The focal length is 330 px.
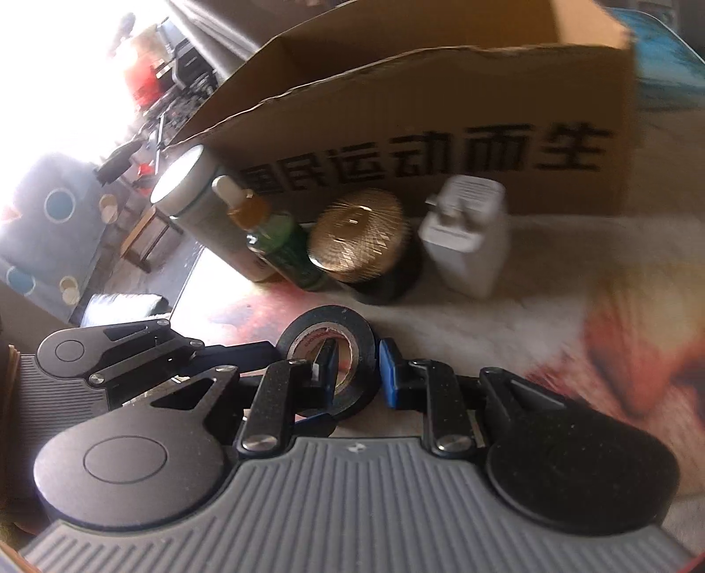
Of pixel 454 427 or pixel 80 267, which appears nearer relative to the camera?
pixel 454 427

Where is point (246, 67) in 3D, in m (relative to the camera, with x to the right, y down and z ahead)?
(-0.118, -0.218, 0.292)

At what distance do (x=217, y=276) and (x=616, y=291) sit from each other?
321 millimetres

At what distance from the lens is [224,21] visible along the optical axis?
92.4 centimetres

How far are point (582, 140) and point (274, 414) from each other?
0.165 m

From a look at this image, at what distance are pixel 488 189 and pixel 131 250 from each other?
1801 millimetres

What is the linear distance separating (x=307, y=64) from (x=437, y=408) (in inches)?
16.09

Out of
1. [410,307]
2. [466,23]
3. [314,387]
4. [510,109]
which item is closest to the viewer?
[314,387]

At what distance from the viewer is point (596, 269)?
14.8cm

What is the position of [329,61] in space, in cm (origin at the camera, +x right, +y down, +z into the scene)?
(-3.3, -25.1, 34.0)

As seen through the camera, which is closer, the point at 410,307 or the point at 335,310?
the point at 335,310

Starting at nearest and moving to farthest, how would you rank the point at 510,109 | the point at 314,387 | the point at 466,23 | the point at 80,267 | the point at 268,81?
the point at 314,387 → the point at 510,109 → the point at 466,23 → the point at 268,81 → the point at 80,267

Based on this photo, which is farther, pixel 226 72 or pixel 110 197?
pixel 110 197

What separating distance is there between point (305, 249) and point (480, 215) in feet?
0.366

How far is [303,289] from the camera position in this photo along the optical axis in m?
0.235

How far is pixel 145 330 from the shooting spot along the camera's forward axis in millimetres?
159

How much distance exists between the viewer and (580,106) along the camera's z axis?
0.346 feet

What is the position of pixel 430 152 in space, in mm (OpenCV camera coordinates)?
(39, -62, 165)

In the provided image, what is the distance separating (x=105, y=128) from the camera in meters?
1.615

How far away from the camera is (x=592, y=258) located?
152 millimetres

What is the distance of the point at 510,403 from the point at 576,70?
125 mm

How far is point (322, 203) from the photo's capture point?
238 mm

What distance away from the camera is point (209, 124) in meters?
0.262
